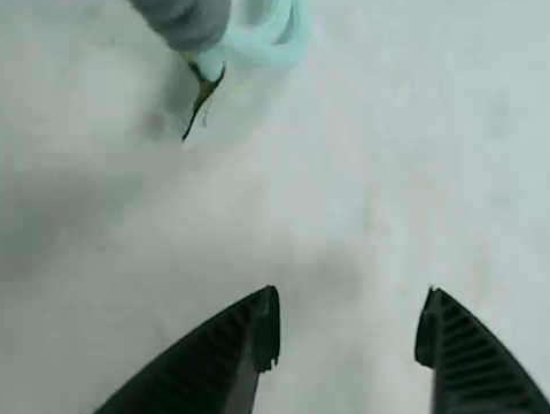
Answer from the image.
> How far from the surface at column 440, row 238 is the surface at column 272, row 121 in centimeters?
6.7 cm.
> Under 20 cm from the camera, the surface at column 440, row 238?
Yes.
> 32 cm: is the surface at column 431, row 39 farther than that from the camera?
No.
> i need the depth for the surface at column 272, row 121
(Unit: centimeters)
17.1 cm.
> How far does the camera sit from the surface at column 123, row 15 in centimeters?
17.7 cm.
